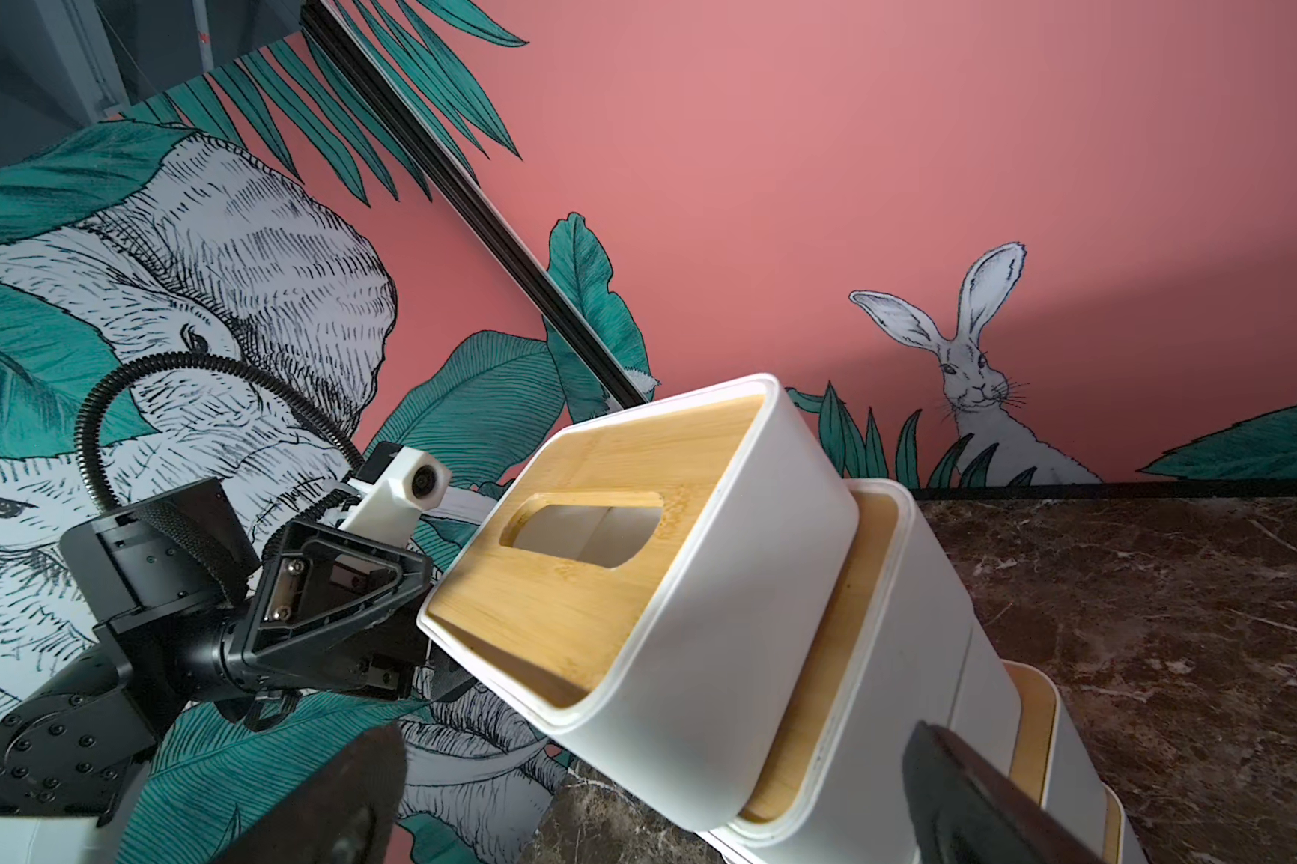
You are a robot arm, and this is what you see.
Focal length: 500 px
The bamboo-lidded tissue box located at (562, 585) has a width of 4.2 inches.
